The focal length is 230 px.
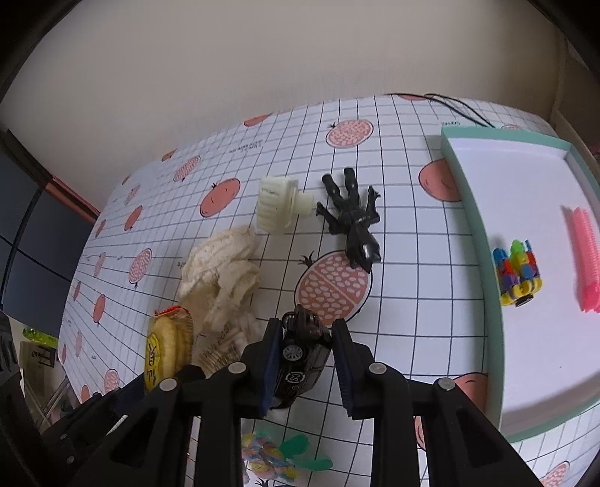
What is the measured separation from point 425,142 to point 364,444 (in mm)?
311

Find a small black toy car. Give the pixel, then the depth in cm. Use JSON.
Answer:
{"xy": [302, 356], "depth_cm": 11.0}

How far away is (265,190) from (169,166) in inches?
16.21

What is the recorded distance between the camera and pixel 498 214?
0.15 metres

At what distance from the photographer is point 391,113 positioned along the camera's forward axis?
0.26m

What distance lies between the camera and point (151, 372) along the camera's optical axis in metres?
0.11

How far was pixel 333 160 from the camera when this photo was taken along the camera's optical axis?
25.4 centimetres

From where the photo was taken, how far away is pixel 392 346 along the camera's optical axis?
0.15 meters

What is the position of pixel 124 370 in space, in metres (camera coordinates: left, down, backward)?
(0.265, 0.156, -0.237)

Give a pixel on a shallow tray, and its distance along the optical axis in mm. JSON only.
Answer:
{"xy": [483, 239], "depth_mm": 135}

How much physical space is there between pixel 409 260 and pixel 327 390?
0.12 metres

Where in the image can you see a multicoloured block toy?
[519,275]

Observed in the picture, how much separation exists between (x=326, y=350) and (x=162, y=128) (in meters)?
0.71

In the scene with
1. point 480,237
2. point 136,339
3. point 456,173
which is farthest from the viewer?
point 136,339

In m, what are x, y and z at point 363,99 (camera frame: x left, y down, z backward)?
(-0.097, -0.268, -0.294)

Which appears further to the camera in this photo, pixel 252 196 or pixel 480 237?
pixel 252 196

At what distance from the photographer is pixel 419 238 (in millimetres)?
180

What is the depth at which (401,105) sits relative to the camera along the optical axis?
0.27m

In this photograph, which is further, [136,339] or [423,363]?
[136,339]

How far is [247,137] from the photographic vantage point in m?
0.35
